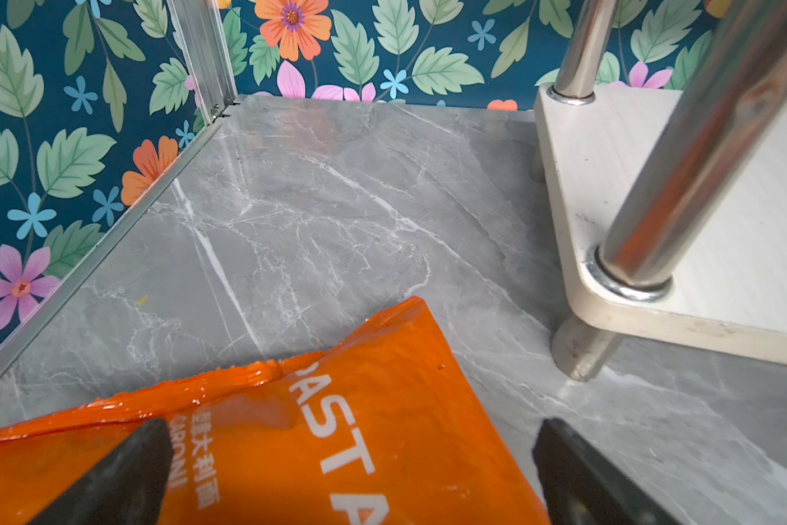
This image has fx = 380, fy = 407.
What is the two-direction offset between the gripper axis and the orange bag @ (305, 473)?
Left: 1.4 cm, down: 2.5 cm.
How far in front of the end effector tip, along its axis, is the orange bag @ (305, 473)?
0.9 cm.
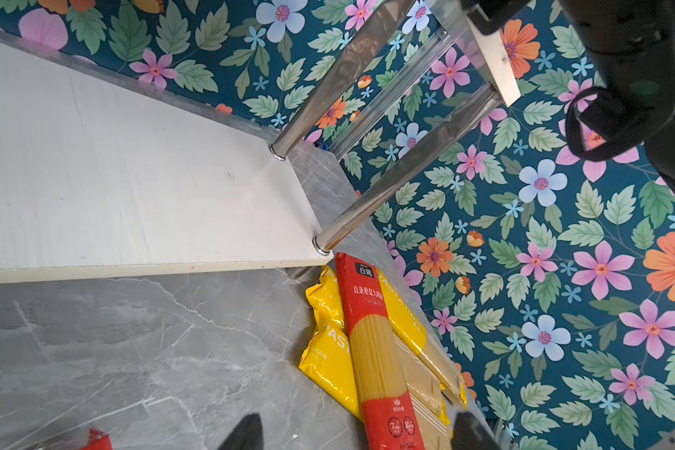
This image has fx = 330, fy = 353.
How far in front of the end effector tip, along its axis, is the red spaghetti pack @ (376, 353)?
27.9 cm.
